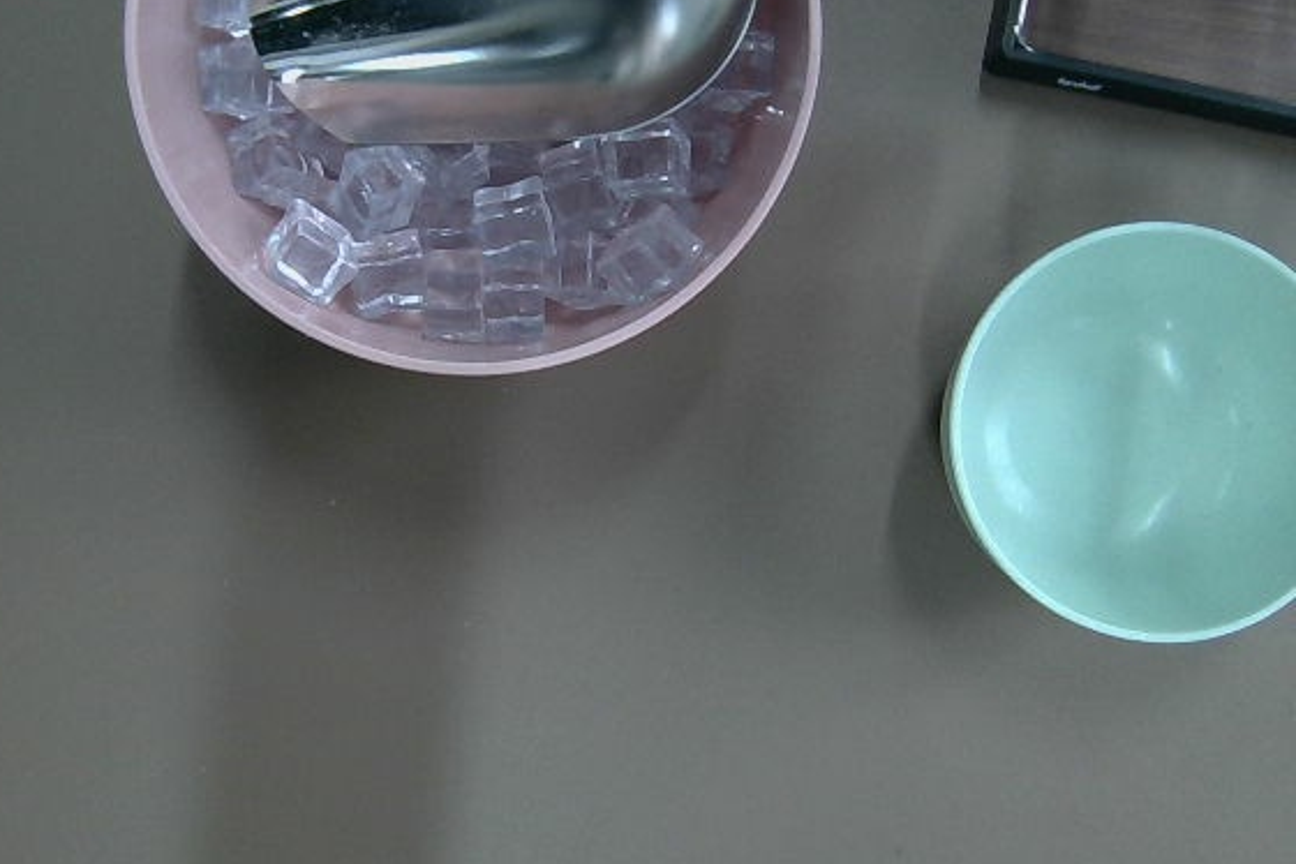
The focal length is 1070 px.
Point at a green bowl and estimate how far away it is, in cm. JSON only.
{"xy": [1133, 433], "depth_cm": 38.7}
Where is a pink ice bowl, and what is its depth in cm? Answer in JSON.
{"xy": [188, 167], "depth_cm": 31.8}
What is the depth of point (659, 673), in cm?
39.2
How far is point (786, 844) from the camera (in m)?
0.389
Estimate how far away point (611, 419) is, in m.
0.396
